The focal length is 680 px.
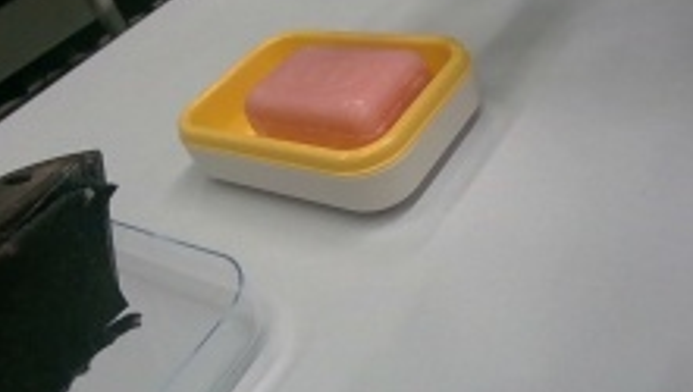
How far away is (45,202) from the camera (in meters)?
0.080

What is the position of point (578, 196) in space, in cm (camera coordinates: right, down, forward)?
(9.1, 0.0, 26.2)

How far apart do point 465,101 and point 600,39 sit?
9.3 centimetres

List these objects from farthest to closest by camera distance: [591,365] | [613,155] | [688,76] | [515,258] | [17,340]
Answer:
[688,76] > [613,155] > [515,258] > [591,365] > [17,340]

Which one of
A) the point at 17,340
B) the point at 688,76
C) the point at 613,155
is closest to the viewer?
the point at 17,340

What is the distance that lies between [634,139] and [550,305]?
9.1 cm

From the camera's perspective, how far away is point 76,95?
495mm

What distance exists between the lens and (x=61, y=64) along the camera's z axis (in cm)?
189.1

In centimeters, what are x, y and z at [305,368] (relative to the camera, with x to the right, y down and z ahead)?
(-1.4, 6.0, 24.4)

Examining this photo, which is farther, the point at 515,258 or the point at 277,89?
the point at 277,89

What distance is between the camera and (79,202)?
3.33 inches

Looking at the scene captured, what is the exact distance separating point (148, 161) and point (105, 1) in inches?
65.64

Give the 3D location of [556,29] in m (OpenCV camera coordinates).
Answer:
(0.113, -0.090, 0.356)

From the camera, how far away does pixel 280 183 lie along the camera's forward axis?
0.991 ft

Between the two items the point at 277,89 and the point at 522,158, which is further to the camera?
the point at 277,89

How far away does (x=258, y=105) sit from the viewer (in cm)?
31.8

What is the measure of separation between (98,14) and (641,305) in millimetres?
1921

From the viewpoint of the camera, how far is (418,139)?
276mm

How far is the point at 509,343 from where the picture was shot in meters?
0.224

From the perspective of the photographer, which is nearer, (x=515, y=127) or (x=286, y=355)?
(x=286, y=355)

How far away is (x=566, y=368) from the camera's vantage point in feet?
0.690

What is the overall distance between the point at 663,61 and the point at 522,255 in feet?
0.434

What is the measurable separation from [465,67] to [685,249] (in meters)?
0.118
